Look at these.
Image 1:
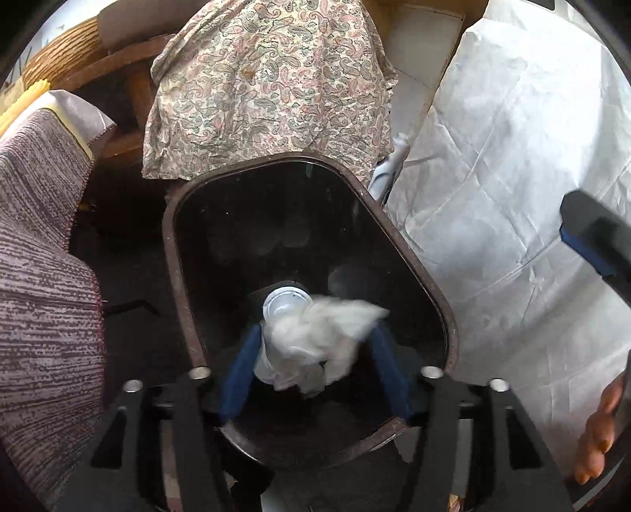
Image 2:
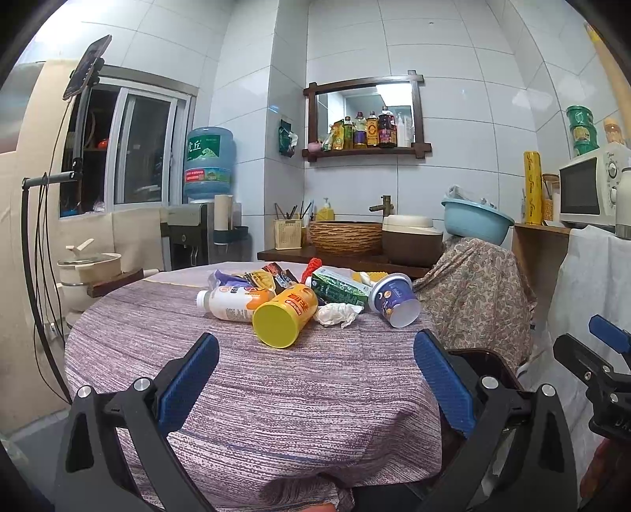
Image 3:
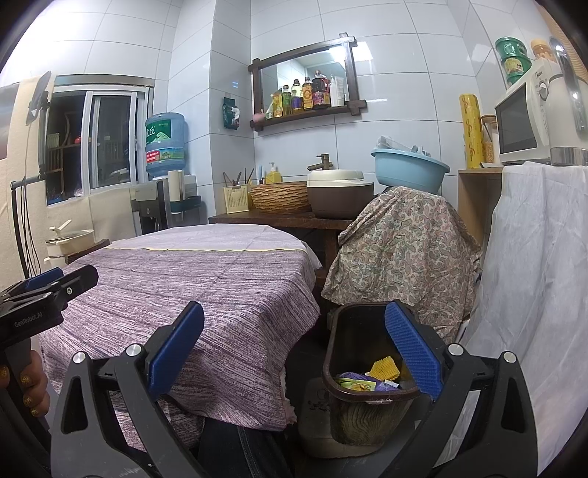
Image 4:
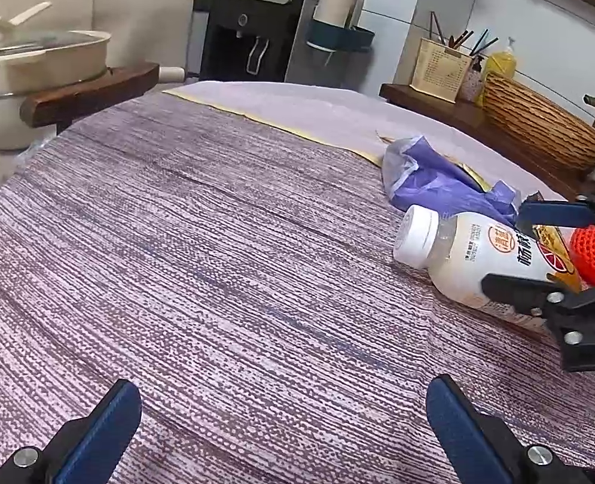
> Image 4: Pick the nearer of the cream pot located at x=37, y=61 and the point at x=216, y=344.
point at x=216, y=344
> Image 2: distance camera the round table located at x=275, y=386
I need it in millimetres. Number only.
249
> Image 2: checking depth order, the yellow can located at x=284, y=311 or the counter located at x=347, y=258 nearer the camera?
yellow can
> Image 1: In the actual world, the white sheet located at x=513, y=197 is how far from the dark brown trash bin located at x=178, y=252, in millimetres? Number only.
387
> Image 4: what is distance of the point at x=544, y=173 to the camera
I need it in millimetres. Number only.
664
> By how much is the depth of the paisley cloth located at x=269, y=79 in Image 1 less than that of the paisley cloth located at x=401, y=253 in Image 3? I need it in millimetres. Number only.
380
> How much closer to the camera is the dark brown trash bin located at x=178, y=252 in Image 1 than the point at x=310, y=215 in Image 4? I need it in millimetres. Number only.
92
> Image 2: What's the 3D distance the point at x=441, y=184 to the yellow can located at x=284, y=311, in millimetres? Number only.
1204
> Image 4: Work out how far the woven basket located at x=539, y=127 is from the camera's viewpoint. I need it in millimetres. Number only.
676
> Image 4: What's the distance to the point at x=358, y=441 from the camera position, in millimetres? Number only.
147
